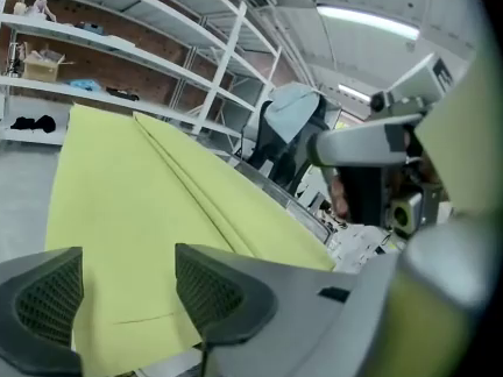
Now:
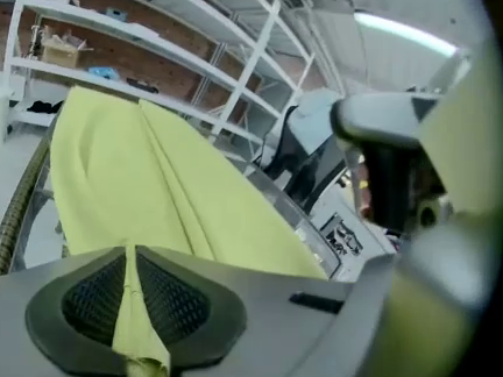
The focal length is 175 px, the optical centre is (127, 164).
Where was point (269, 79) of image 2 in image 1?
[240, 76]
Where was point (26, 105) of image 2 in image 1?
[9, 122]
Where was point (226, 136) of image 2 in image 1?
[205, 133]
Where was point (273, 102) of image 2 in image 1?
[246, 98]
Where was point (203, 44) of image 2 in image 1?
[175, 49]
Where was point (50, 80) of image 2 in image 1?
[30, 96]
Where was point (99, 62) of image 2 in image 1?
[78, 74]
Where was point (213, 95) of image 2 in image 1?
[189, 96]
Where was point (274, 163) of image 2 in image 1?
[255, 154]
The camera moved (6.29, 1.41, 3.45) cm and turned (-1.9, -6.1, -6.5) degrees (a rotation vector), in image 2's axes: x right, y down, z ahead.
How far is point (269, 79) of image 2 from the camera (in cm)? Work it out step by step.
Same point in image 1: (240, 76)
Lens distortion: too large to triangulate
Depth by eye ≈ 200.4 cm
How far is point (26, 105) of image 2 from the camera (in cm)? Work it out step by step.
Same point in image 1: (9, 122)
Lens distortion: too large to triangulate
Depth by eye ≈ 141.4 cm
